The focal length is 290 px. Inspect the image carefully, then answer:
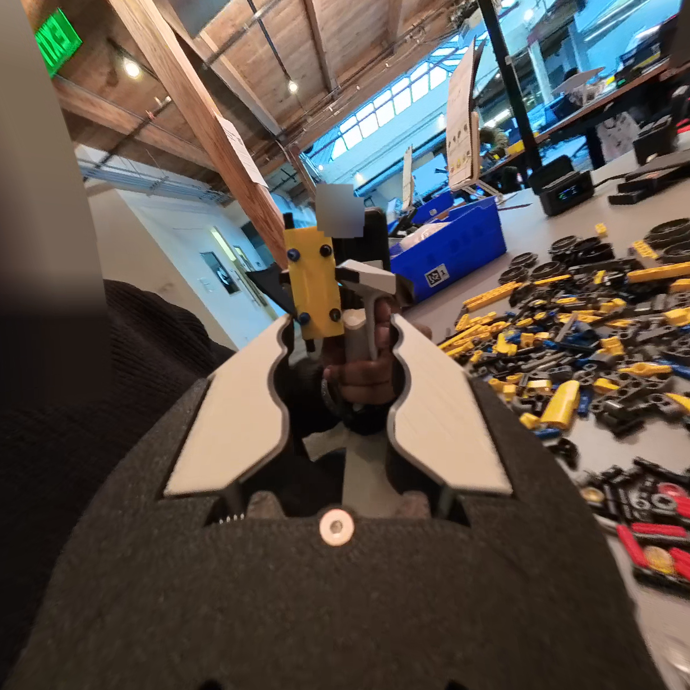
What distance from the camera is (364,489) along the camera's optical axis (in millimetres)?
235

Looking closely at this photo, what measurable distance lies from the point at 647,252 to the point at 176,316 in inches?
20.00

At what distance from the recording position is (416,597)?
4.4 centimetres

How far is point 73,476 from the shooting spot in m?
0.17

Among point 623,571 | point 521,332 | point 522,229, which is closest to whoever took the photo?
point 623,571

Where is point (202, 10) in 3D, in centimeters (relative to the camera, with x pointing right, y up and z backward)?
(-87.2, 205.2, -177.6)

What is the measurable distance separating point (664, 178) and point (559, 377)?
16.94 inches

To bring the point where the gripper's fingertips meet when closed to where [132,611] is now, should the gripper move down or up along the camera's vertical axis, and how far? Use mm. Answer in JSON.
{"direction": "down", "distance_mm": 54}

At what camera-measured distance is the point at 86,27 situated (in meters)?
2.46

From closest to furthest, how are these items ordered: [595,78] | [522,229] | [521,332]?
[521,332] → [522,229] → [595,78]

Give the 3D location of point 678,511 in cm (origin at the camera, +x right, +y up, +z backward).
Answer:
(14.1, -7.1, -12.2)

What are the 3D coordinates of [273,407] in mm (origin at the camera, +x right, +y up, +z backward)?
(-20, -18, -82)

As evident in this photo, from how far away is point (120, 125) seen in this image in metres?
3.17

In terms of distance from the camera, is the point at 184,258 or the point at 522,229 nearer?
the point at 522,229

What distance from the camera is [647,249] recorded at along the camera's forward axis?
0.29 m

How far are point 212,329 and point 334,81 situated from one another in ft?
15.14

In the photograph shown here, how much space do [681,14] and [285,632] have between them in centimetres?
56.8

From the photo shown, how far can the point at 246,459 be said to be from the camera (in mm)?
68

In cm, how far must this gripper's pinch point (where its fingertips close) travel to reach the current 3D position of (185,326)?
27.3

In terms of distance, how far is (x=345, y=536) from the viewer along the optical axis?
0.170ft

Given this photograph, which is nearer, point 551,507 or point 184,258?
point 551,507

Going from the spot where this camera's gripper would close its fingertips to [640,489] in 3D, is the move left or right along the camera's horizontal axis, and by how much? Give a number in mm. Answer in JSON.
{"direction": "right", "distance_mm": 138}

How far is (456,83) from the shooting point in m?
1.23

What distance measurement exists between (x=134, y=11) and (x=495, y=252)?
94.81 inches

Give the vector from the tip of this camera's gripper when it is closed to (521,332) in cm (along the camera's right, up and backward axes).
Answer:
(17.3, -0.2, -13.2)

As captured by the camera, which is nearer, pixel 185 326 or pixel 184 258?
pixel 185 326

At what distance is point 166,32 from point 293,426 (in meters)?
2.53
